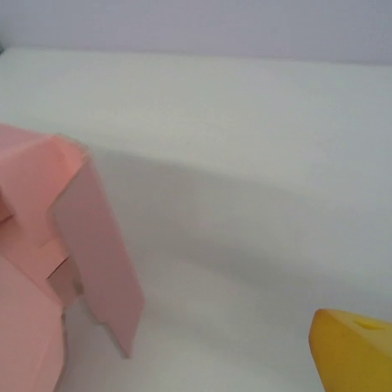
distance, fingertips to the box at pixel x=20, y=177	4 inches.
